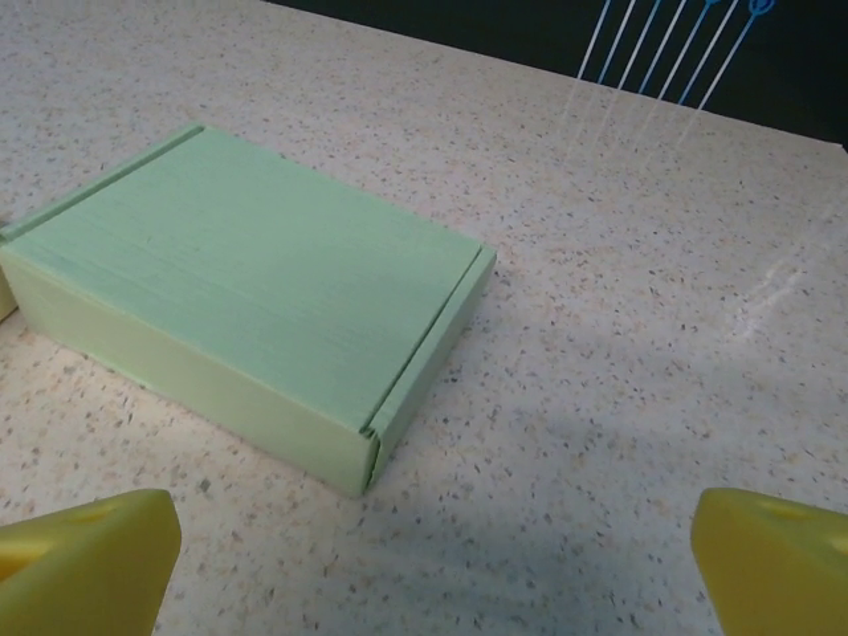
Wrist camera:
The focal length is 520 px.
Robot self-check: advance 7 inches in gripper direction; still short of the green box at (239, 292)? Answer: no
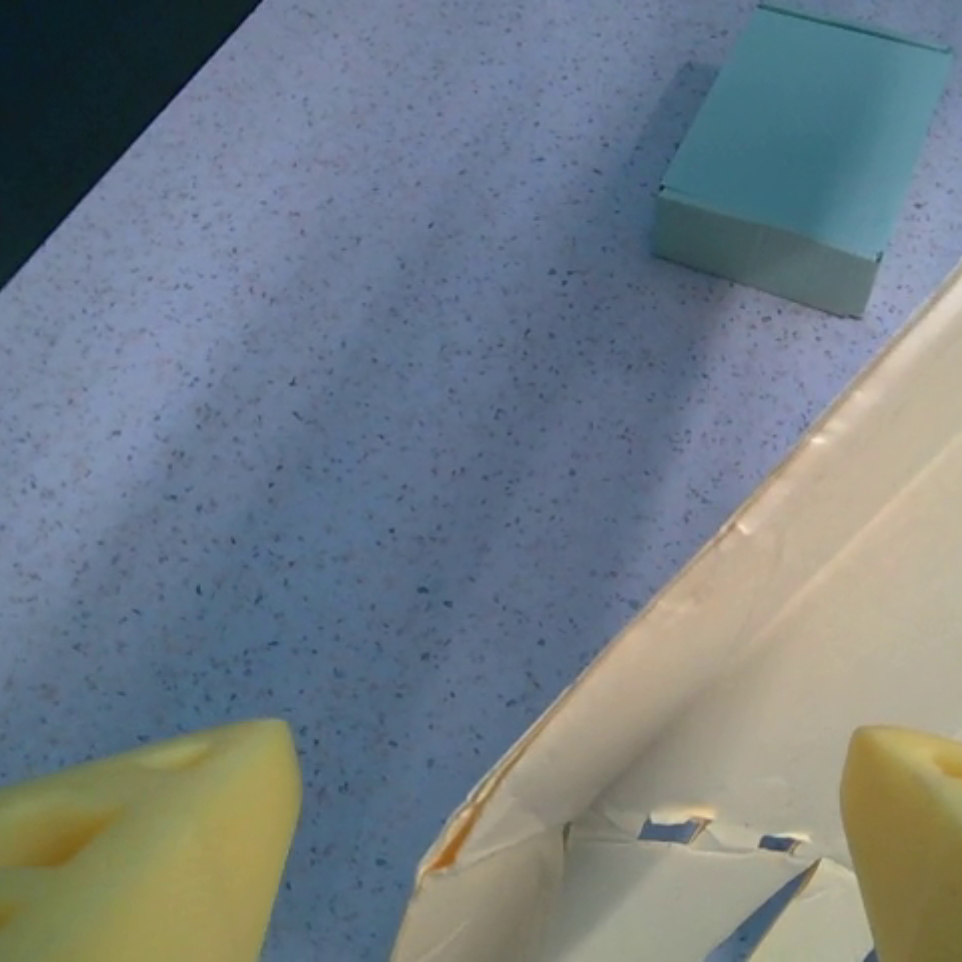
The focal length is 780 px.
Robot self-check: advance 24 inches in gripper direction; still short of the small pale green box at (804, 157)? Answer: no
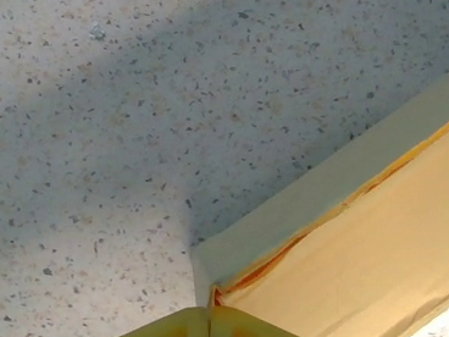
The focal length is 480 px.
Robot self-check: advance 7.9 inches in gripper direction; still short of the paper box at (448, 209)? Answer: no
